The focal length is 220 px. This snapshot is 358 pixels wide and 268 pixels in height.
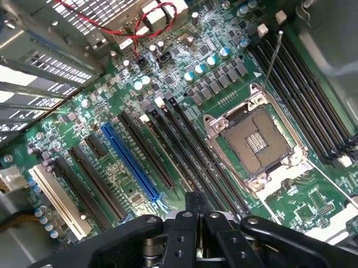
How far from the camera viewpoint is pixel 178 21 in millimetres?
204

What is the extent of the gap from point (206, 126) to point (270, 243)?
0.456 feet

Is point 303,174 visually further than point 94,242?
Yes

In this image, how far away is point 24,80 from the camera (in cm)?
14.9

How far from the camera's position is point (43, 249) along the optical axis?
216mm

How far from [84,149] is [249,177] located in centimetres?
17.0

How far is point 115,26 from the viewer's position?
192mm

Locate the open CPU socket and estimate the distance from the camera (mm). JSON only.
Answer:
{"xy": [254, 142], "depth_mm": 221}

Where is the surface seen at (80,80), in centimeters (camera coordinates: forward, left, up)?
(19.9, 8.9, 5.1)

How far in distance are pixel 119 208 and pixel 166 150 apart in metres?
0.077

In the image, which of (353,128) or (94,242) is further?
(353,128)

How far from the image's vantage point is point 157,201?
0.696 ft

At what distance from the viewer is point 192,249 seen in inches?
3.08

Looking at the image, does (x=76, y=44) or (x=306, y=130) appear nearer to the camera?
(x=76, y=44)

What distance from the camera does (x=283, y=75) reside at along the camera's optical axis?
0.213 metres

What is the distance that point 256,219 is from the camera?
0.104 m

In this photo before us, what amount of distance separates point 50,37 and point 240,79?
0.537 ft

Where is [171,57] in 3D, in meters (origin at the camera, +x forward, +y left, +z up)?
(0.213, 0.007, 0.077)
